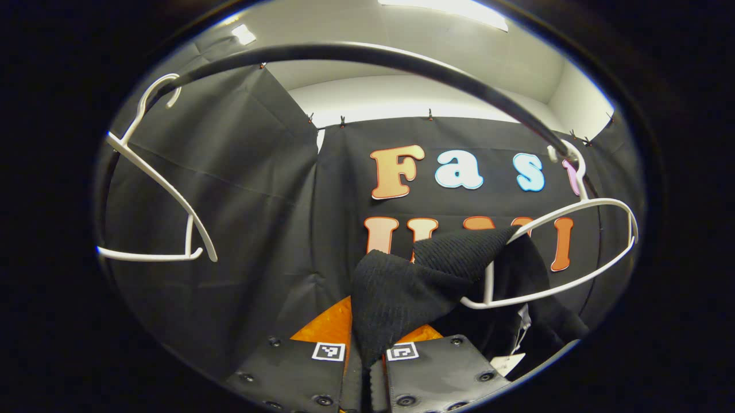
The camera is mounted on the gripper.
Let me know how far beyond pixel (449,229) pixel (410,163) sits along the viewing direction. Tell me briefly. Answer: Estimated 17.6 centimeters.
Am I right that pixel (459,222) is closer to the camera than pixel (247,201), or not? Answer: nope
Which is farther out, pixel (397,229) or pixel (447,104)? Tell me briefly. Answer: pixel (447,104)
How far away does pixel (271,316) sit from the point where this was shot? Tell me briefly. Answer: Pixel (271,316) sits about 59.1 centimeters away.
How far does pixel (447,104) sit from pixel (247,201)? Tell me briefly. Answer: I get 176.9 centimeters.
